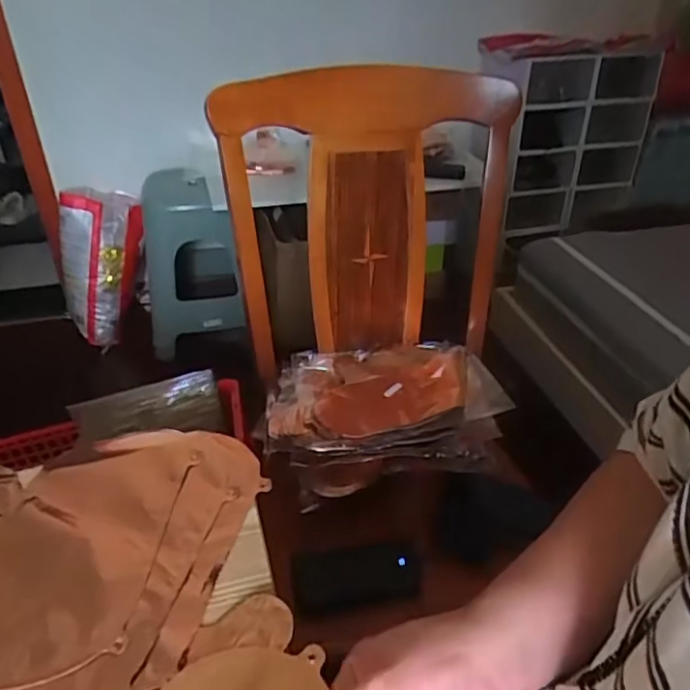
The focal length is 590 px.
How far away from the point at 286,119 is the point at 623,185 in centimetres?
218.8

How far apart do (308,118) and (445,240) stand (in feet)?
5.69

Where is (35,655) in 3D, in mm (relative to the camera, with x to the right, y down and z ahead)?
(-186, 186, 355)

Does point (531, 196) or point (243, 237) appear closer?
point (243, 237)

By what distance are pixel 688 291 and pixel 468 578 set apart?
1.31m

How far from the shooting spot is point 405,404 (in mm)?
893

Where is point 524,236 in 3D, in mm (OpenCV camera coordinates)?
(742, -450, 2451)

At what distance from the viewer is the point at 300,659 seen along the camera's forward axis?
0.34 m

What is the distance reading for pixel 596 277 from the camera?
1602 mm

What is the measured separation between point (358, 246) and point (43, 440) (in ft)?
1.88

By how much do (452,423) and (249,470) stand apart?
1.427 feet

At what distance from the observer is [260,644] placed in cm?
35.5

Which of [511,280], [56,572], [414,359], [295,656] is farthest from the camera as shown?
[511,280]

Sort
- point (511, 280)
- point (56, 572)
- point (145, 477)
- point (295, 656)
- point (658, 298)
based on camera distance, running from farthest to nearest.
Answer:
point (511, 280) > point (658, 298) > point (145, 477) > point (56, 572) > point (295, 656)

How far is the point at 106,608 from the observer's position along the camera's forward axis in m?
0.38

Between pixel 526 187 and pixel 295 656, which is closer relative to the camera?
pixel 295 656

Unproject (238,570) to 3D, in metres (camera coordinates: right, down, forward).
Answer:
(-0.072, 0.153, 0.402)

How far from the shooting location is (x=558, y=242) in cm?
167.6

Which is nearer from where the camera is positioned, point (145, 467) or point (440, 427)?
point (145, 467)

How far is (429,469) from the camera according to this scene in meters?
0.82

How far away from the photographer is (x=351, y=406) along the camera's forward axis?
885mm

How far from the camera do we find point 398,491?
2.716 ft

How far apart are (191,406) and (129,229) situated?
1312 millimetres
